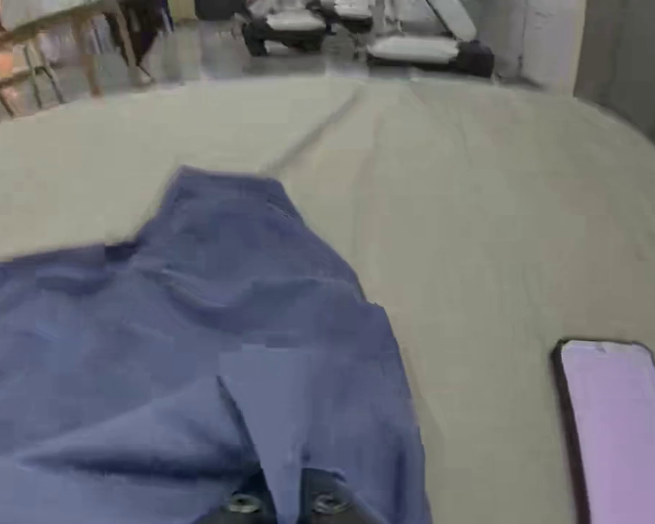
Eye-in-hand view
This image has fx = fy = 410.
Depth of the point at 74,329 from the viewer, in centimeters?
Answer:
roughly 19.8 cm
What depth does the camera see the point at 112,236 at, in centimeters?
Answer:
roughly 33.4 cm
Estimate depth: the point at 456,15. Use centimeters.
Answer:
roughly 193.7 cm
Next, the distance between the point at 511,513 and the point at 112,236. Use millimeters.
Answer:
roughly 364 mm
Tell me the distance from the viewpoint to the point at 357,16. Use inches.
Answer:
roughly 156.7 in
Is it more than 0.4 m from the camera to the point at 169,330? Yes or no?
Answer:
no
